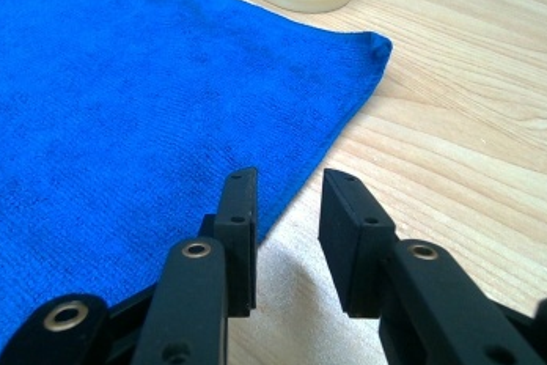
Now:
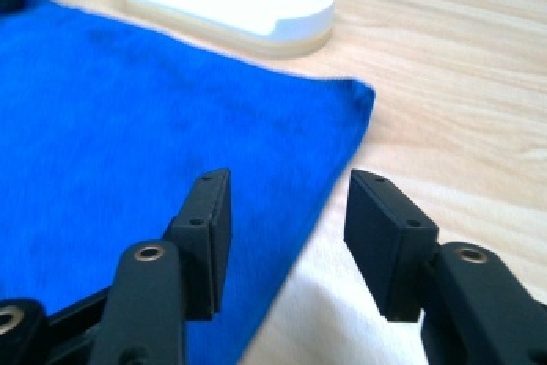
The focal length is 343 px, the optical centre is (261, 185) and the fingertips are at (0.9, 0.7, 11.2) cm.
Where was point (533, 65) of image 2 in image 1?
[546, 46]
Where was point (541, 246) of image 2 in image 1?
[531, 200]
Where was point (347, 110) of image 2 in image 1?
[362, 62]
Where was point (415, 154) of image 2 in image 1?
[423, 111]
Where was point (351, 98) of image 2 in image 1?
[368, 51]
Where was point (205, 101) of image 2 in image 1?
[225, 42]
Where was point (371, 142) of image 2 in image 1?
[382, 96]
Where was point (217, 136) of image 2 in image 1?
[234, 75]
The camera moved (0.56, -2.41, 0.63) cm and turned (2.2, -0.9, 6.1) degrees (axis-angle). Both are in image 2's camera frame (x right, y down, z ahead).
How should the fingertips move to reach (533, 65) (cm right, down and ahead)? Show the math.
In image 1: (546, 46)
Lens distortion: small
Corrected for the turn = (546, 46) rotated by (-2.2, 0.9, -6.1) degrees = (535, 30)
Shift in y = 30 - 65 = -35 px
Pixels from centre = 30 - 185 = -155 px
Depth = (focal length * move down - pixels from centre * move ahead) / shift = (343 * (-2.41) - (-155) * 0.63) / (-35) = (-826.63 - (-97.65)) / (-35) = -728.98 / (-35) = 20.8 cm
Right of the camera ≈ 16.7 cm
Down from the camera ≈ -7.4 cm
Offset = (right, down, depth) - fingertips = (16.7, -7.4, 20.8) - (0.9, 0.7, 11.2) = (15.8, -8.1, 9.6) cm
Between the fingers? no
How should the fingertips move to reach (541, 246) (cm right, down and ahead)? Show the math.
In image 1: (531, 200)
Lens distortion: small
Corrected for the turn = (531, 200) rotated by (-2.2, 0.9, -6.1) degrees = (541, 184)
Shift in y = 184 - 246 = -62 px
Pixels from centre = 184 - 185 = -1 px
Depth = (focal length * move down - pixels from centre * move ahead) / shift = (343 * (-2.41) - (-1) * 0.63) / (-62) = (-826.63 - (-0.63)) / (-62) = -826 / (-62) = 13.3 cm
Right of the camera = (x - centre x) * depth / focal length = (541 - 261) * 13.3 / 343 = 10.9 cm
Down from the camera = (y - centre y) * depth / focal length = (246 - 185) * 13.3 / 343 = 2.4 cm
Offset = (right, down, depth) - fingertips = (10.9, 2.4, 13.3) - (0.9, 0.7, 11.2) = (10.0, 1.7, 2.1) cm
Between the fingers? no
